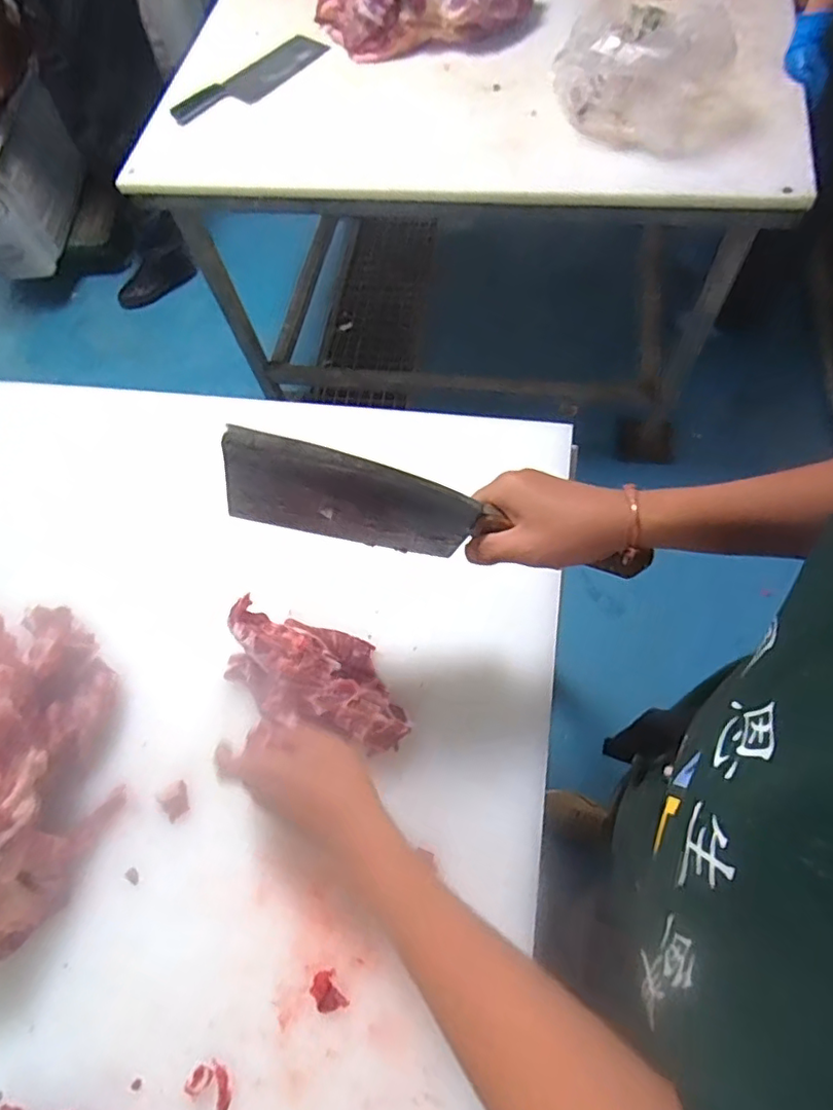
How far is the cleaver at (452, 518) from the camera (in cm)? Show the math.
Edges: (224, 469), (645, 569)
Real size ≈ 35.7 cm
Size in the image = sqrt((645 - 224)^2 + (569 - 469)^2) = 433 px
Focal length ≈ 600 px
Distance from the camera = focal length * real size / size in the image = 600 * 35.7 / 433 = 49.5 cm
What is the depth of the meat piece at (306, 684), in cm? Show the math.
Edges: (230, 657), (409, 728)
Real size ≈ 18.2 cm
Size in the image = sqrt((409 - 230)^2 + (728 - 657)^2) = 193 px
Distance from the camera = focal length * real size / size in the image = 600 * 18.2 / 193 = 56.6 cm
